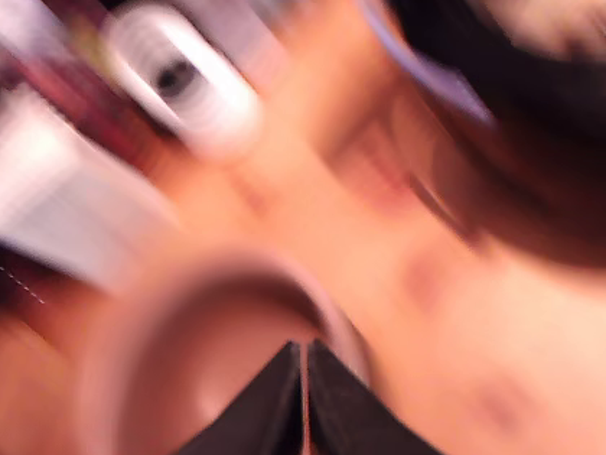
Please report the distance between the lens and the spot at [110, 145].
approx. 630 mm
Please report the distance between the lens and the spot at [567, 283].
approx. 423 mm
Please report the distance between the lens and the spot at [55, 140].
approx. 470 mm
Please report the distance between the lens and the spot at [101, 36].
approx. 618 mm
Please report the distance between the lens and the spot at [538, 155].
approx. 469 mm
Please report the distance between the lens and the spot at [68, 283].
approx. 629 mm
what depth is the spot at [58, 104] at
approx. 614 mm
